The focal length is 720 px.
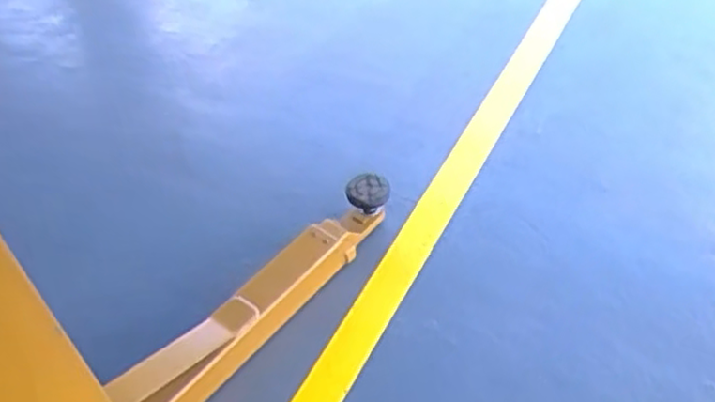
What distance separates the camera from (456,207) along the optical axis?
1.83 meters

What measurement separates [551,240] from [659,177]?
0.35 metres

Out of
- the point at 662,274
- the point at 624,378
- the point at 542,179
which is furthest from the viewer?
the point at 542,179

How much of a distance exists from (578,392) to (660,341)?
234 mm

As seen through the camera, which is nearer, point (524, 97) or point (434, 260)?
point (434, 260)

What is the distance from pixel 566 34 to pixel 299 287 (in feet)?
3.82

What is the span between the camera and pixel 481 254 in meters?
1.75

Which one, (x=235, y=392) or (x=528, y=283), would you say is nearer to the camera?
(x=235, y=392)

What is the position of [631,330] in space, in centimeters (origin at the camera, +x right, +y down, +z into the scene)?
(60.7, 28.6, 156.3)

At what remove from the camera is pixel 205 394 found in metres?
1.48

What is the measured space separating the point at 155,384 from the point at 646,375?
1017 millimetres

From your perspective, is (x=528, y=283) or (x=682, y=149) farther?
(x=682, y=149)

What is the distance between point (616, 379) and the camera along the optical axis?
1.48 metres

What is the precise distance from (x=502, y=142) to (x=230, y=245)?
0.80 meters

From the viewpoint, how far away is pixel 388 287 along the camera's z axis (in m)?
1.71

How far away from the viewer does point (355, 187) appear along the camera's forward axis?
69.06 inches

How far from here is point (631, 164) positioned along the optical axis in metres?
1.88

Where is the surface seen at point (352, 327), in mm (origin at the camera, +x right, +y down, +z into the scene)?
(-11, 289, 1632)

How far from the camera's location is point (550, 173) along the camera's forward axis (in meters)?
1.89

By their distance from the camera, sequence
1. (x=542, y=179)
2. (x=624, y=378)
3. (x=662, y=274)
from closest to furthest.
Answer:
(x=624, y=378), (x=662, y=274), (x=542, y=179)

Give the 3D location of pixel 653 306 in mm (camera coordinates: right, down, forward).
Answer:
(675, 241, 1605)

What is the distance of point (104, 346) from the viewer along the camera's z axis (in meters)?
1.96

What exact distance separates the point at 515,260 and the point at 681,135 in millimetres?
628
